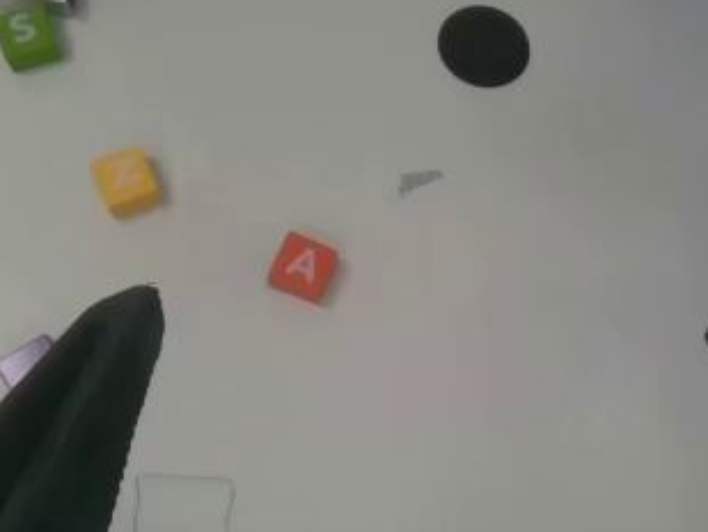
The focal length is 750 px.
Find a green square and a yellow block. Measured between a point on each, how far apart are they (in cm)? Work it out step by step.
Green square: at (24, 24), depth ≈ 42.3 cm
Yellow block: at (124, 177), depth ≈ 40.7 cm
Difference across the image ≈ 11.2 cm
Depth difference = 42.3 - 40.7 = 1.6 cm
Straight-line distance = sqrt(difference across the image^2 + depth difference^2) = sqrt(11.2^2 + 1.6^2) = 11.3 cm
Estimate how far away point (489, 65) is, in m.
0.467
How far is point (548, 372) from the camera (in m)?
0.425
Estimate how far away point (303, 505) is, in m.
0.393
